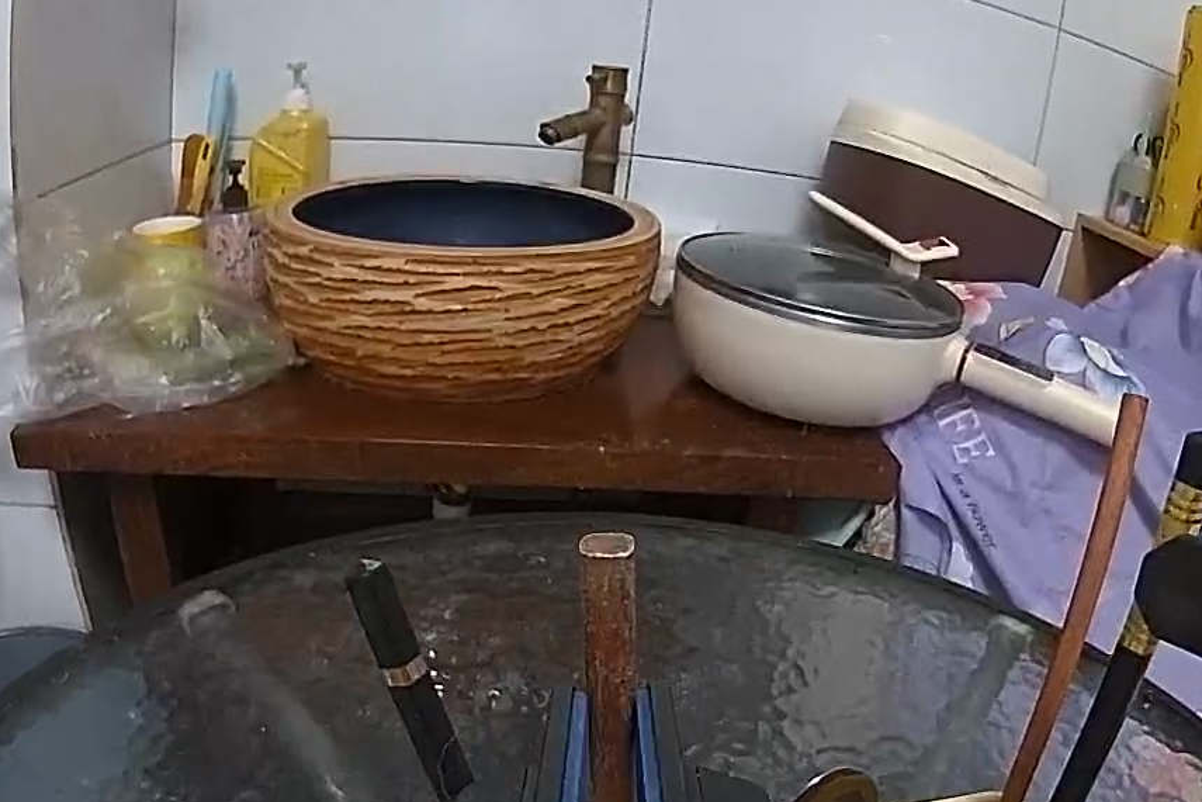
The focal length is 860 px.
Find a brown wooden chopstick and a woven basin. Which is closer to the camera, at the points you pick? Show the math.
Brown wooden chopstick: pixel (609, 622), depth ≈ 11.4 cm
Woven basin: pixel (464, 283), depth ≈ 65.0 cm
Compare the depths: 11.4 < 65.0
Closer to the camera: brown wooden chopstick
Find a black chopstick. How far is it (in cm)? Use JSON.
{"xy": [408, 680], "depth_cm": 15.6}
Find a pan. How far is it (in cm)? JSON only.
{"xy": [814, 341], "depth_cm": 69.9}
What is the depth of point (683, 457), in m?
0.711
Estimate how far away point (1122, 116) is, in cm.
106.6
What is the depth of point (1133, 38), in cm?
100.6
